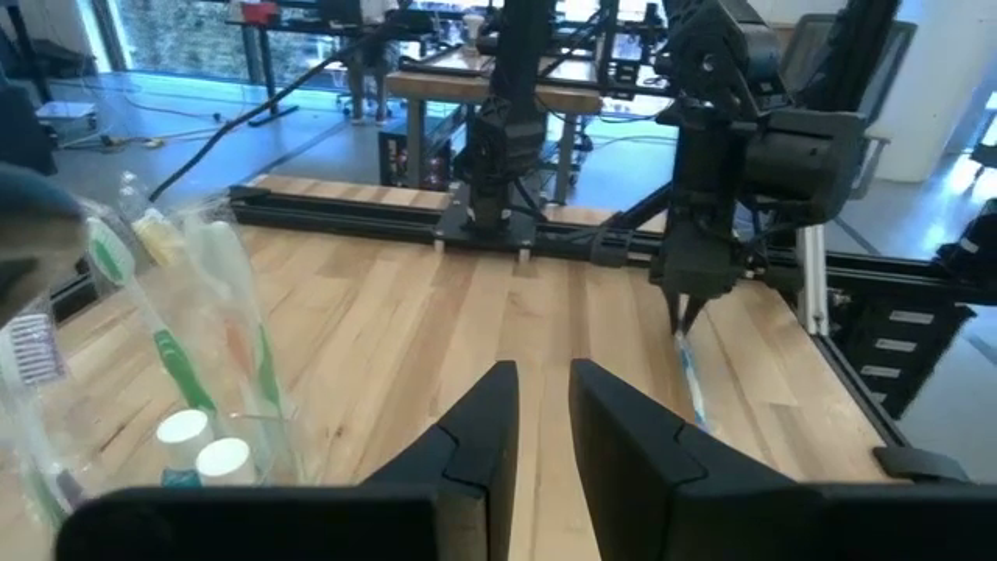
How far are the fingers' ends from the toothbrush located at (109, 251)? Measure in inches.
8.9 in
